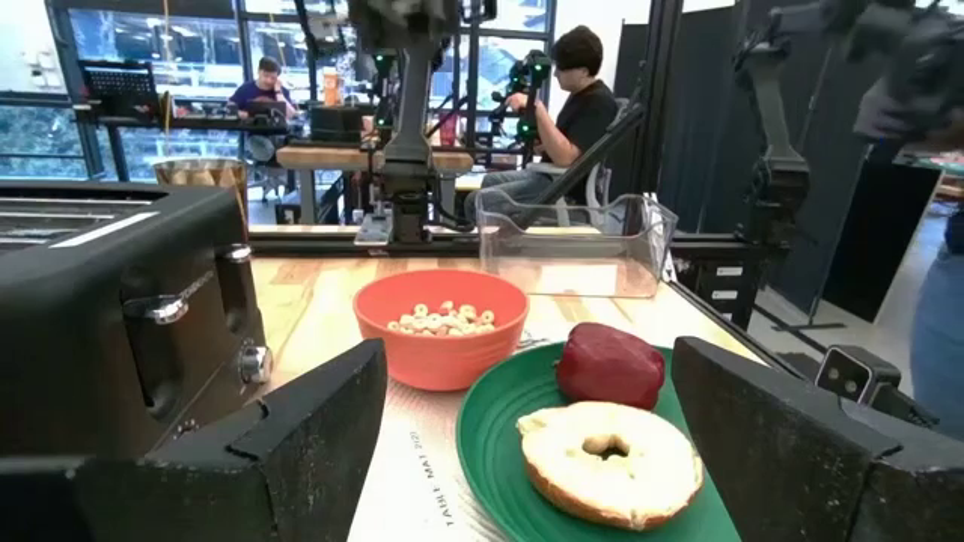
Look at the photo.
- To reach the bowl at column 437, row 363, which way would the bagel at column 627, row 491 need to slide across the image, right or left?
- left
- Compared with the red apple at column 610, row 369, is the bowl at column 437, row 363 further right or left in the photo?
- left
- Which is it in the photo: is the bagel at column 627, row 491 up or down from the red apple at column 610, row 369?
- down
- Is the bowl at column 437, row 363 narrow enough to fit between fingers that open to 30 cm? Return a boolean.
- true
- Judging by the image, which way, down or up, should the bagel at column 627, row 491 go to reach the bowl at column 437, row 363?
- up
